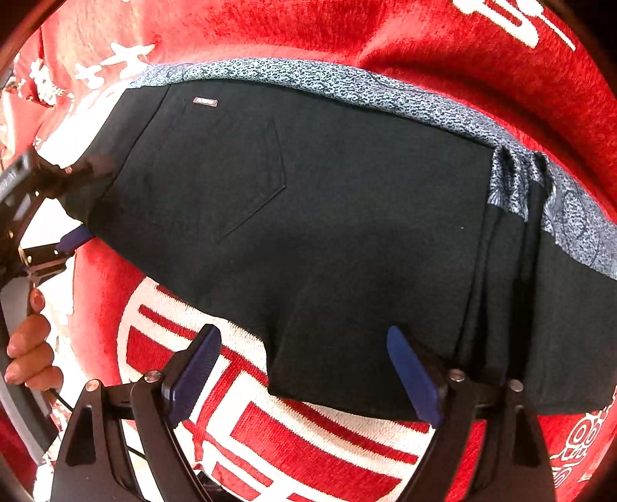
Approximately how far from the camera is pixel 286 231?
136 millimetres

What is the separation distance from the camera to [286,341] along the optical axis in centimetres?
12.6

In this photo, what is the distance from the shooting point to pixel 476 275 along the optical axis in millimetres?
103

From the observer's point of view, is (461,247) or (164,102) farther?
(164,102)

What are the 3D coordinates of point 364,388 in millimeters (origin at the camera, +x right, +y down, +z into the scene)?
(31, 65, 110)

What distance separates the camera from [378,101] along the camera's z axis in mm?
128

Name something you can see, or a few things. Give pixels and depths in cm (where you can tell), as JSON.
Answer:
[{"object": "red blanket", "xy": [347, 443]}, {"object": "black pants", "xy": [328, 215], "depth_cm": 13.1}, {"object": "speckled blue-grey waistband", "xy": [347, 85], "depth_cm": 13.1}]

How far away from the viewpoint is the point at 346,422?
0.115m

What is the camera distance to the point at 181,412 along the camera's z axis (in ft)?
0.201

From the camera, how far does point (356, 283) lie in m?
0.123

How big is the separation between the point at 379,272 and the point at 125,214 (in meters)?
0.219

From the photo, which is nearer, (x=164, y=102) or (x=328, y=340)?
(x=328, y=340)

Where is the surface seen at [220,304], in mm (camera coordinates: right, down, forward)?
(-54, 25, 143)

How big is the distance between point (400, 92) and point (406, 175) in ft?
0.211

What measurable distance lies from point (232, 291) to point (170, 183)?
4.30 inches

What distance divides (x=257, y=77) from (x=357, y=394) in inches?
9.59

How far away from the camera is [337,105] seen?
14.1 centimetres
